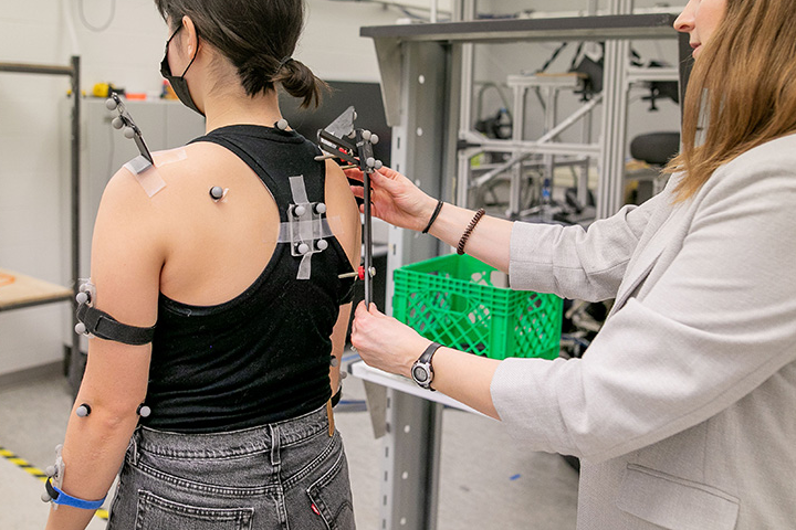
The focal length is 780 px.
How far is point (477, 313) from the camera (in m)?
1.50
